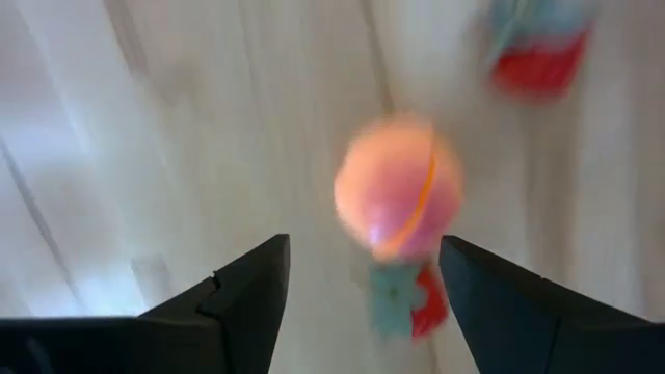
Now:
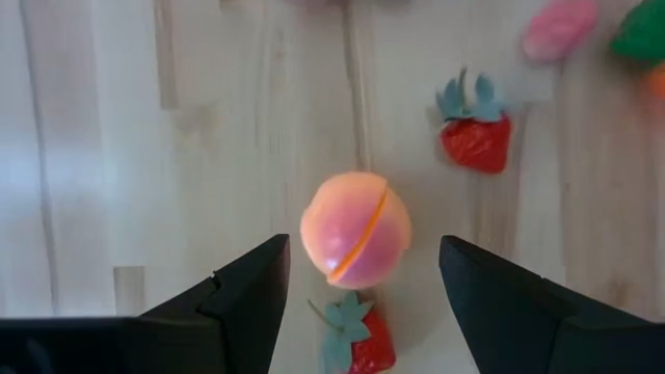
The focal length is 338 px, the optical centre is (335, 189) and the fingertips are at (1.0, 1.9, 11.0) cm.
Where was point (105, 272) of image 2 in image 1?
[121, 263]
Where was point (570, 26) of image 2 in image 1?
out of view
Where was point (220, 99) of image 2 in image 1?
[202, 54]
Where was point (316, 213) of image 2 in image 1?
[351, 180]
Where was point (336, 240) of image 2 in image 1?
[378, 209]
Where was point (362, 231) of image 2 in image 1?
[410, 201]
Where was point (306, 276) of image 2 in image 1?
[344, 247]
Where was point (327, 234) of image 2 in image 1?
[367, 202]
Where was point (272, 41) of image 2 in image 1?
out of view
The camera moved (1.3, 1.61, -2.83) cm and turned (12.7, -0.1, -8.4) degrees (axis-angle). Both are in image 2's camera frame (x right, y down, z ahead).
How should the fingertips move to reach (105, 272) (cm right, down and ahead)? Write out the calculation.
Same point in image 1: (121, 263)
Lens distortion: small
Without the rotation = (121, 263) rotated by (-12.7, 0.1, 8.4) degrees = (93, 311)
Parallax in y = 311 − 272 = 39 px
Pixels from centre = 311 − 189 = 122 px
Depth = (focal length × move down − pixels from centre × move ahead) / parallax = (338 × 1.61 − 122 × (-2.83)) / 39 = (544.18 − (-345.26)) / 39 = 889.44 / 39 = 22.8 cm
Right of the camera ≈ -15.7 cm
Down from the camera ≈ 5.7 cm
From the fingertips = (right, down, depth) − fingertips = (-15.7, 5.7, 22.8) − (1.0, 1.9, 11.0) = (-16.7, 3.8, 11.8) cm
Between the fingers? no
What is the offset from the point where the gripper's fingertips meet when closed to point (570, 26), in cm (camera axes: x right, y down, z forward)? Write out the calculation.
Same point in image 1: out of view, so can't triangulate
Estimated depth ≈ 15.4 cm
Right of the camera ≈ 10.9 cm
Down from the camera ≈ -7.6 cm
From the fingertips = (right, down, depth) − fingertips = (10.9, -7.6, 15.4) − (1.0, 1.9, 11.0) = (9.9, -9.5, 4.4) cm
Between the fingers? no
